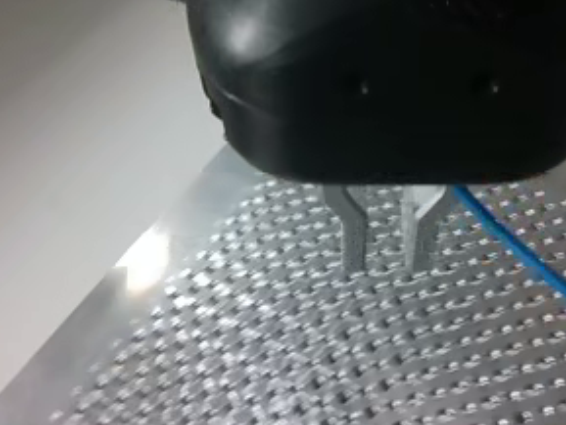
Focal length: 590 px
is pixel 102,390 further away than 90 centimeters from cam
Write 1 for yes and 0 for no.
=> 0
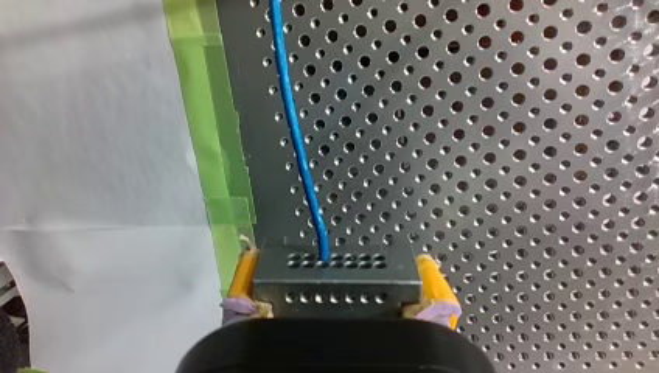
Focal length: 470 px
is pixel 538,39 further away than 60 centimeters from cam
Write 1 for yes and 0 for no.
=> 0
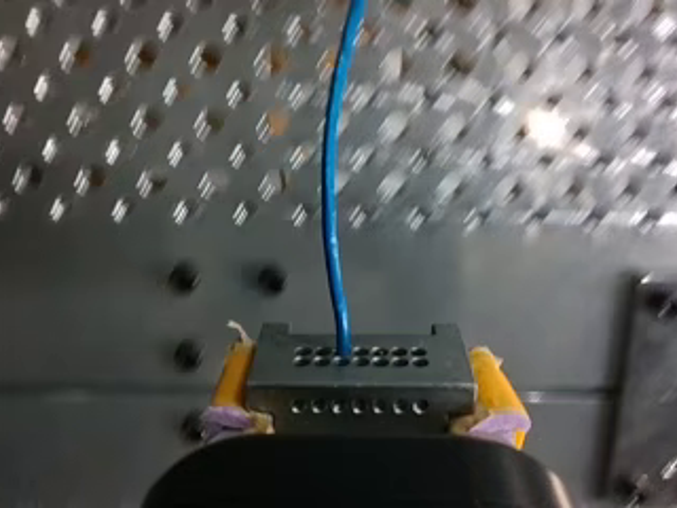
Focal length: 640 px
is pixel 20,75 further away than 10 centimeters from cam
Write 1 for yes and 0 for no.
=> 1
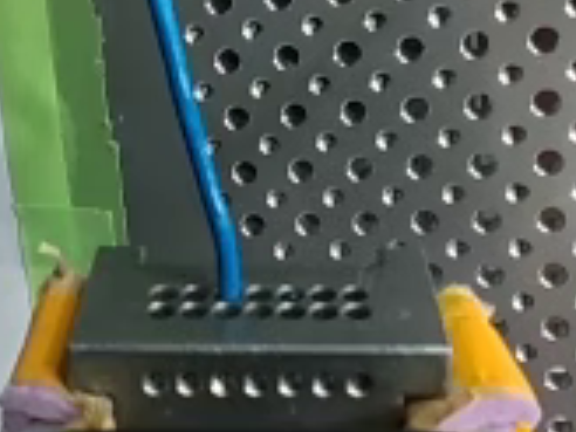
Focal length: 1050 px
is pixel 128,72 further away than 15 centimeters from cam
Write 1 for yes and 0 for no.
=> 1
